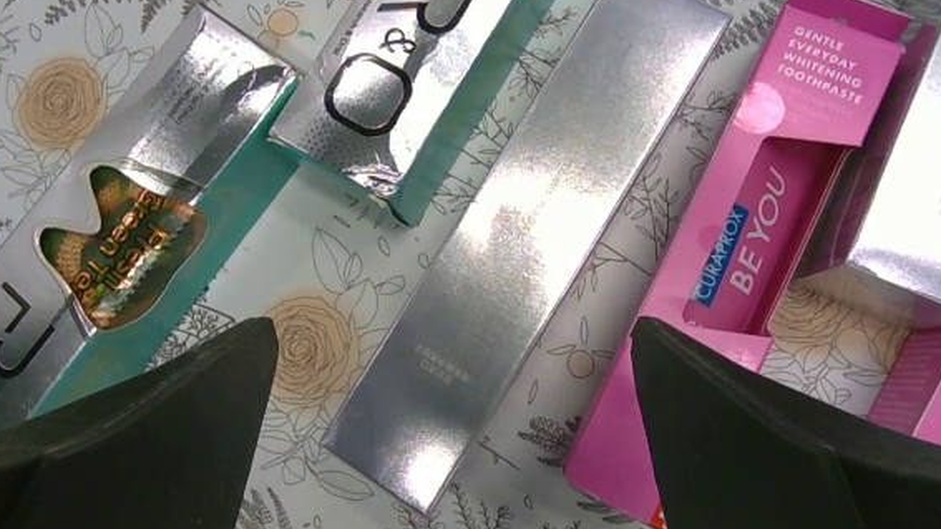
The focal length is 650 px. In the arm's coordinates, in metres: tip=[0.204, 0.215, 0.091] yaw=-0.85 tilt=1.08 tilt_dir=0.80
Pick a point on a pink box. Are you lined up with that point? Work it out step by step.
Pink box: pixel (772, 201)
Going straight down, the gripper lands at: (469, 342)
Offset right in the image ~ 0.090 m
Offset up in the image ~ 0.043 m
Image right, in the arm's axes = (cos(yaw), sin(yaw)) = (cos(-0.85), sin(-0.85)) = (0.660, -0.751)
Image up, in the arm's axes = (-sin(yaw), cos(yaw)) = (0.751, 0.660)
Move = offset right * image right + offset up * image up = 0.090 * (0.660, -0.751) + 0.043 * (0.751, 0.660) = (0.092, -0.039) m
Target = tip + move = (0.204, 0.215) + (0.092, -0.039) = (0.296, 0.176) m
Distance to move = sqrt(0.092**2 + (-0.039)**2) = 0.100 m
Lined up (within 0.02 m)? 0.100 >= 0.02, so no
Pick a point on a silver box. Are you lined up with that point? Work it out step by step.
Silver box: pixel (531, 218)
Going straight down, the gripper lands at: (469, 342)
Offset right in the image ~ 0.018 m
Offset up in the image ~ 0.034 m
Image right, in the arm's axes = (cos(yaw), sin(yaw)) = (cos(-0.85), sin(-0.85)) = (0.660, -0.751)
Image up, in the arm's axes = (-sin(yaw), cos(yaw)) = (0.751, 0.660)
Move = offset right * image right + offset up * image up = 0.018 * (0.660, -0.751) + 0.034 * (0.751, 0.660) = (0.037, 0.009) m
Target = tip + move = (0.204, 0.215) + (0.037, 0.009) = (0.241, 0.224) m
Distance to move = sqrt(0.037**2 + 0.009**2) = 0.038 m
Lined up (within 0.02 m)? 0.038 >= 0.02, so no
